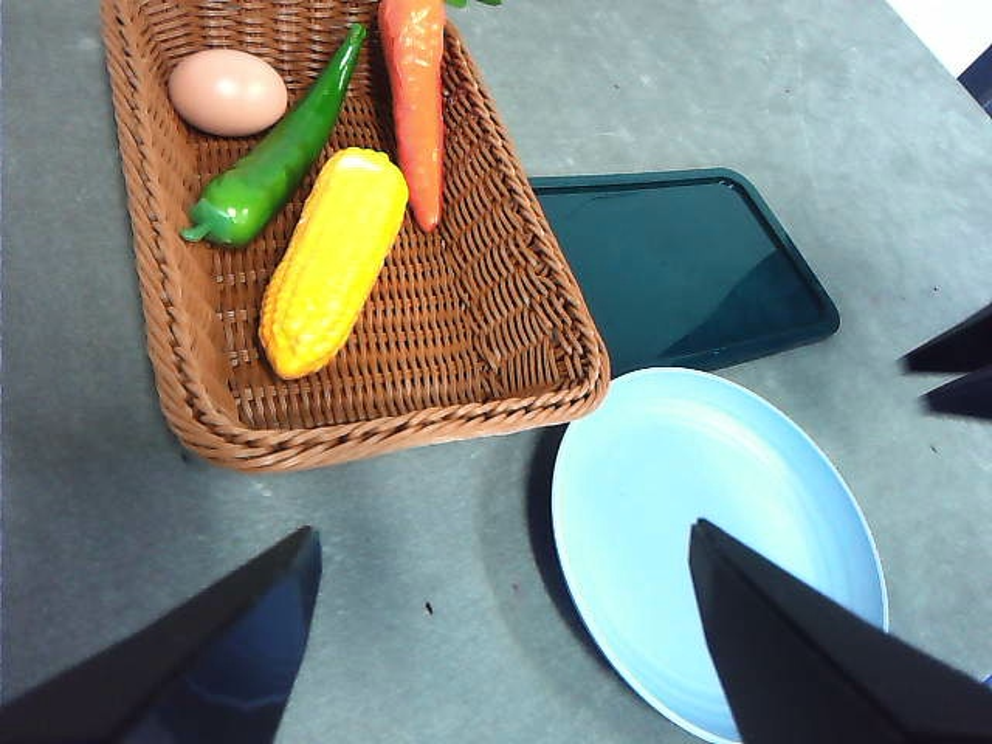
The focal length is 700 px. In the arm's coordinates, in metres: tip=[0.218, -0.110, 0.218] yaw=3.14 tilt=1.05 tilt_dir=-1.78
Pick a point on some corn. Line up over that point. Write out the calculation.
Corn: pixel (334, 256)
Where the gripper would land: below the image
Offset right in the image ~ -0.040 m
Offset up in the image ~ 0.188 m
Image right, in the arm's axes = (cos(yaw), sin(yaw)) = (cos(3.14), sin(3.14)) = (-1.000, 0.002)
Image up, in the arm's axes = (-sin(yaw), cos(yaw)) = (-0.002, -1.000)
Move = offset right * image right + offset up * image up = -0.040 * (-1.000, 0.002) + 0.188 * (-0.002, -1.000) = (0.040, -0.188) m
Goal = tip + move = (0.218, -0.110) + (0.040, -0.188) = (0.258, -0.298) m
Length of the move = sqrt(0.040**2 + (-0.188)**2) = 0.192 m
Lined up before moving (within 0.02 m)? 0.192 >= 0.02, so no
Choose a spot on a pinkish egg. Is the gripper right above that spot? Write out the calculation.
Pinkish egg: pixel (227, 92)
Where the gripper would land: below the image
Offset right in the image ~ -0.109 m
Offset up in the image ~ 0.289 m
Image right, in the arm's axes = (cos(yaw), sin(yaw)) = (cos(3.14), sin(3.14)) = (-1.000, 0.002)
Image up, in the arm's axes = (-sin(yaw), cos(yaw)) = (-0.002, -1.000)
Move = offset right * image right + offset up * image up = -0.109 * (-1.000, 0.002) + 0.289 * (-0.002, -1.000) = (0.108, -0.289) m
Goal = tip + move = (0.218, -0.110) + (0.108, -0.289) = (0.326, -0.399) m
Length of the move = sqrt(0.108**2 + (-0.289)**2) = 0.309 m
Lined up (within 0.02 m)? 0.309 >= 0.02, so no
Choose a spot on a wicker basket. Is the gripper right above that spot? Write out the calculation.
Wicker basket: pixel (389, 436)
Where the gripper would land: below the image
Offset right in the image ~ -0.005 m
Offset up in the image ~ 0.098 m
Image right, in the arm's axes = (cos(yaw), sin(yaw)) = (cos(3.14), sin(3.14)) = (-1.000, 0.002)
Image up, in the arm's axes = (-sin(yaw), cos(yaw)) = (-0.002, -1.000)
Move = offset right * image right + offset up * image up = -0.005 * (-1.000, 0.002) + 0.098 * (-0.002, -1.000) = (0.005, -0.098) m
Goal = tip + move = (0.218, -0.110) + (0.005, -0.098) = (0.223, -0.208) m
Length of the move = sqrt(0.005**2 + (-0.098)**2) = 0.098 m
Lined up (within 0.02 m)? 0.098 >= 0.02, so no
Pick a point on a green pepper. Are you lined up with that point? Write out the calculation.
Green pepper: pixel (281, 155)
Where the gripper would land: below the image
Offset right in the image ~ -0.076 m
Offset up in the image ~ 0.261 m
Image right, in the arm's axes = (cos(yaw), sin(yaw)) = (cos(3.14), sin(3.14)) = (-1.000, 0.002)
Image up, in the arm's axes = (-sin(yaw), cos(yaw)) = (-0.002, -1.000)
Move = offset right * image right + offset up * image up = -0.076 * (-1.000, 0.002) + 0.261 * (-0.002, -1.000) = (0.075, -0.261) m
Goal = tip + move = (0.218, -0.110) + (0.075, -0.261) = (0.293, -0.371) m
Length of the move = sqrt(0.075**2 + (-0.261)**2) = 0.272 m
Lined up (within 0.02 m)? 0.272 >= 0.02, so no
